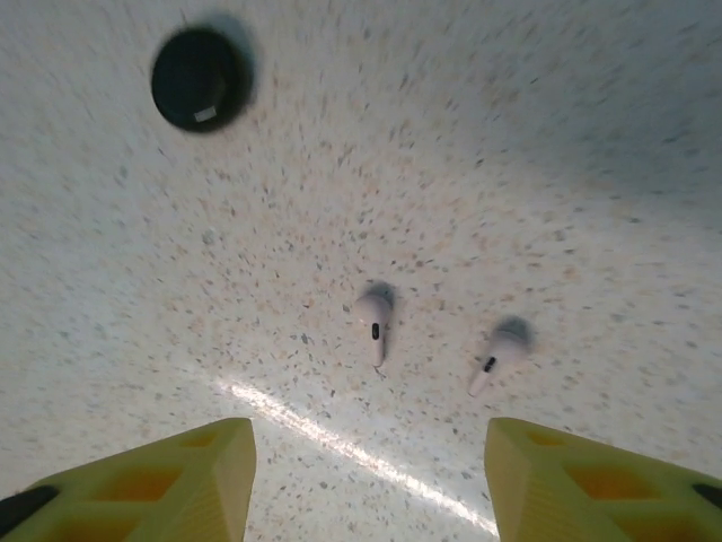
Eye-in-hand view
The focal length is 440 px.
is the camera less than 19 inches away from the black round case located at column 201, row 78
Return a boolean.
True

From where this photo was taken, how far away is the surface at column 681, row 38? Roughly is fine. Tell me briefly.
It's about 6 inches away.

What distance is the surface at column 366, row 293 from the camera at? Roughly is fine. Tell me briefly.
Roughly 8 inches.

Need depth of the surface at column 650, row 438 from the camera. Roughly is fine. Tell me briefly.
The camera is 7 inches from the surface at column 650, row 438.

the depth at the surface at column 254, row 425? Roughly is fine. Tell me briefly.
That's 9 inches.

Looking at this photo, is the surface at column 141, row 402 or the surface at column 385, row 428 farther from where the picture was taken? Tell me briefly.
It's the surface at column 141, row 402.

Find the depth of the surface at column 65, row 350. Roughly is fine. Tell me briefly.
10 inches or so.

distance the surface at column 254, row 425 and the black round case located at column 201, row 78
Roughly is fine. Tell me briefly.
Approximately 7 inches.

